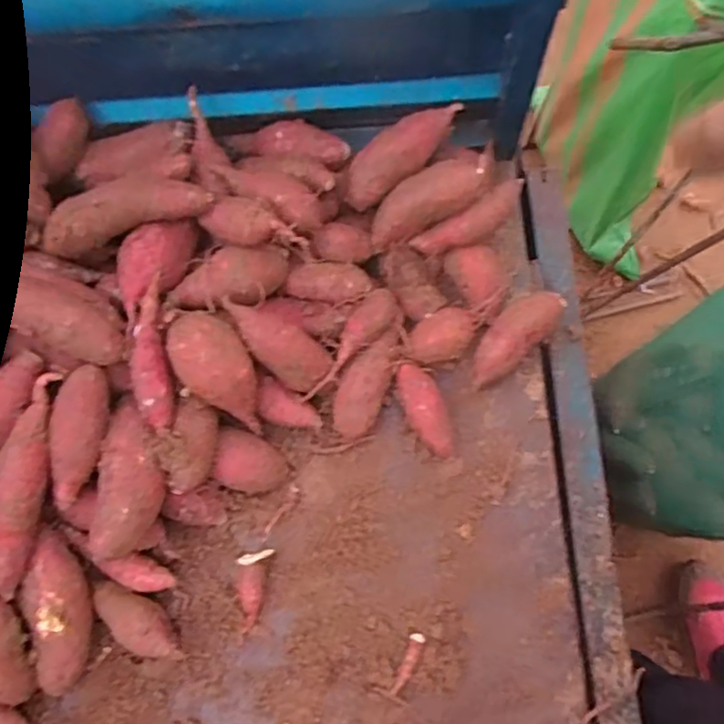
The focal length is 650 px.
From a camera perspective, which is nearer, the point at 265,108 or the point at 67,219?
the point at 67,219

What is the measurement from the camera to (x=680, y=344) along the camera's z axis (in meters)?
0.94

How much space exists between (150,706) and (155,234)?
41.2cm

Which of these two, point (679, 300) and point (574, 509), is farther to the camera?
point (679, 300)

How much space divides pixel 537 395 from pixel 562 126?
678 millimetres

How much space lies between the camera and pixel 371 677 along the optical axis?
0.56 metres

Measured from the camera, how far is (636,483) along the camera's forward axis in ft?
2.83

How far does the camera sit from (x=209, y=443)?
0.57m

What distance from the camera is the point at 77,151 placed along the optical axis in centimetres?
61.0

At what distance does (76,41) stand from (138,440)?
33.9 centimetres

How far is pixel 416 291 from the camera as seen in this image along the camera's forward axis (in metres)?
0.62

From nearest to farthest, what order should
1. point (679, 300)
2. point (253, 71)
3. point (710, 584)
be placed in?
point (253, 71), point (710, 584), point (679, 300)

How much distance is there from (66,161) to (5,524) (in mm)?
326

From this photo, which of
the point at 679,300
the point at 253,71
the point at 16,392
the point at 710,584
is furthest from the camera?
the point at 679,300

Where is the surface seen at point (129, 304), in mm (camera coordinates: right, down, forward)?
(-201, -50, 561)

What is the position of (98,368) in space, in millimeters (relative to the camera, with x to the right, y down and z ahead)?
(-222, 6, 549)

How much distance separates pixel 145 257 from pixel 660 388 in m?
0.72

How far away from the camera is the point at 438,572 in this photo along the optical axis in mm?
593

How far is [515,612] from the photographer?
57.8 centimetres

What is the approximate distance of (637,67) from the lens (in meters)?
0.77

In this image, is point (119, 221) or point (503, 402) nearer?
point (119, 221)

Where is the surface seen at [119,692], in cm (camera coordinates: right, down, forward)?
(-21.3, 29.1, 57.3)

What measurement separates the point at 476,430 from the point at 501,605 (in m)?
0.16
